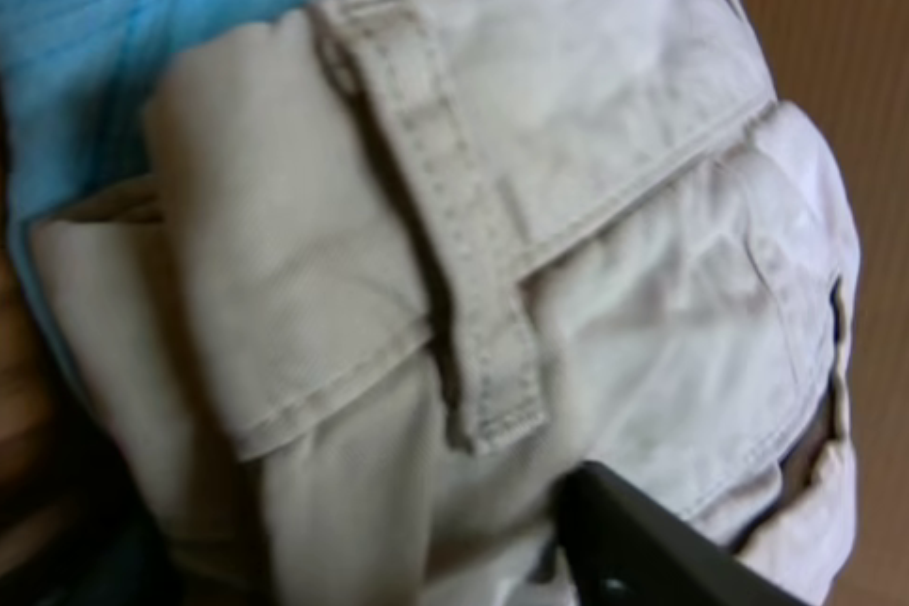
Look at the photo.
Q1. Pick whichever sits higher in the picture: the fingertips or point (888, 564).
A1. the fingertips

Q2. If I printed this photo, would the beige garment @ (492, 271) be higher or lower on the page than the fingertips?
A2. higher

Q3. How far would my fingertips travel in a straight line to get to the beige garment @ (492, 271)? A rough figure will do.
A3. roughly 0.05 m

